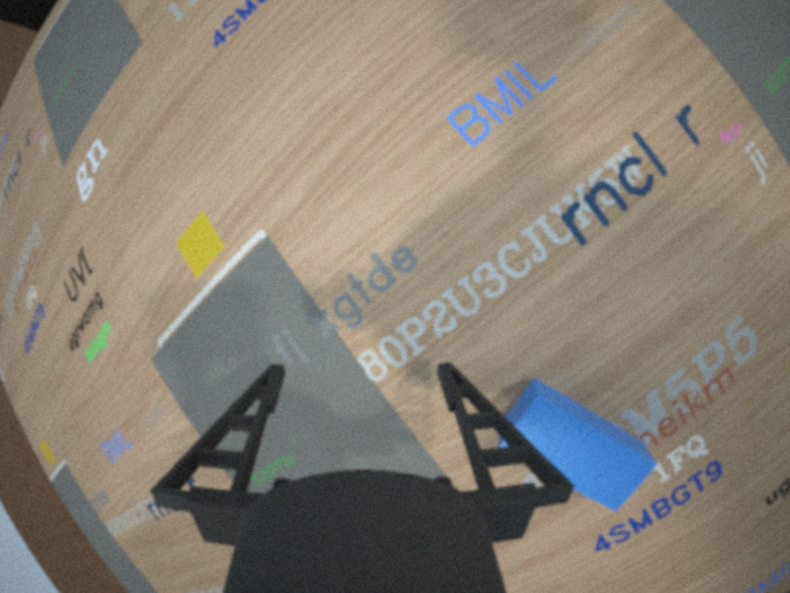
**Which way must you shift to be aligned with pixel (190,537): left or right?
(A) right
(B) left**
(B)

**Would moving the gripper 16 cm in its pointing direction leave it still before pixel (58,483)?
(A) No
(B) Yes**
(A)

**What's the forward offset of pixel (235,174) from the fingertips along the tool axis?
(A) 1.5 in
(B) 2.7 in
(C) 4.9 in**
(B)

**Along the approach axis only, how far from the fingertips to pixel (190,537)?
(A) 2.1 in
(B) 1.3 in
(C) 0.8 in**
(B)

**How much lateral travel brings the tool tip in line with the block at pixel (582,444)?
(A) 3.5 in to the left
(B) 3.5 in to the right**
(B)

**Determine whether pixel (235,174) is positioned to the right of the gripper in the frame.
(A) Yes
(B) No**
(B)

